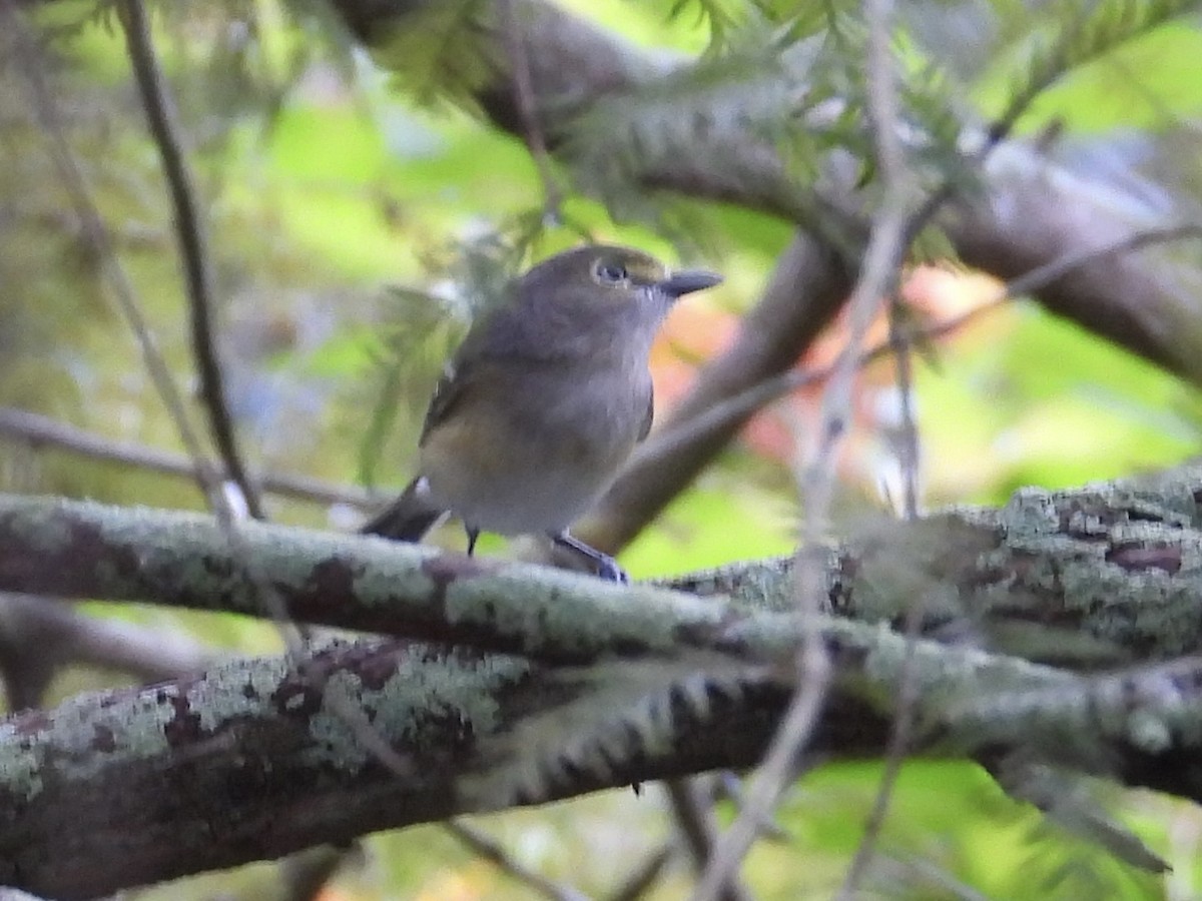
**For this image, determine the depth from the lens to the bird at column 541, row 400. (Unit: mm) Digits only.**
487

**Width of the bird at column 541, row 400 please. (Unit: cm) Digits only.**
4.6

